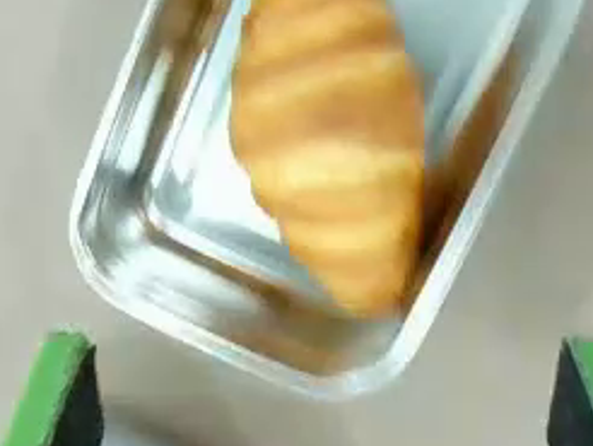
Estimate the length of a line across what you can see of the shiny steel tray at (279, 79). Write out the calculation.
Physical size ≈ 12.7 cm
Edge pixels: (143, 19), (498, 177)
Size in pixels = √((498 - 143)² + (177 - 19)²) = 389 px
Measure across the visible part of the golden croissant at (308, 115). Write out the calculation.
Physical size ≈ 6.6 cm
Edge pixels: (230, 115), (420, 115)
Size in pixels = 420 - 230 = 190 px
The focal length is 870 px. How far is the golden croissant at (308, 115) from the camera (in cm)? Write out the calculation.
Distance = focal length · physical size / size in pixels = 870 · 6.6 / 190 = 30.2 cm
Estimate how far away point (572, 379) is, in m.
0.12
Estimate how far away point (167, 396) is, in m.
0.36
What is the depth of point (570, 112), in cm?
32.6
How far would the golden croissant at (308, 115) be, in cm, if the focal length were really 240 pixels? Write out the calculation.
Distance = focal length · physical size / size in pixels = 240 · 6.6 / 190 = 8.3 cm
